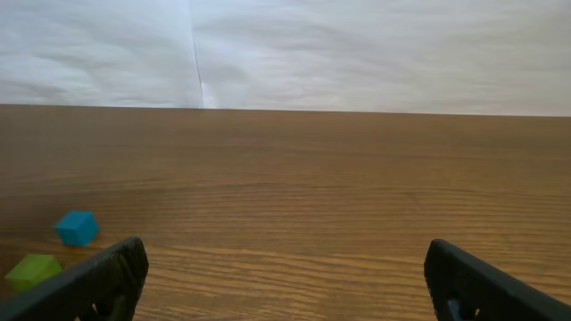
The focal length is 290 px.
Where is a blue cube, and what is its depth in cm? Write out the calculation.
Location: (77, 226)
Edges: (77, 211), (77, 246)
Apparent span = 246 - 211 = 35 px
Physical span ~ 3.8 cm
Depth = focal length * physical span / apparent span = 290 * 3.8 / 35 = 31.5 cm
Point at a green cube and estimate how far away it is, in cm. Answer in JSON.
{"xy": [35, 269], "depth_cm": 26.2}
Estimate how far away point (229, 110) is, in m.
0.643
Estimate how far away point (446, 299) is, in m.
0.086
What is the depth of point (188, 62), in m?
0.598
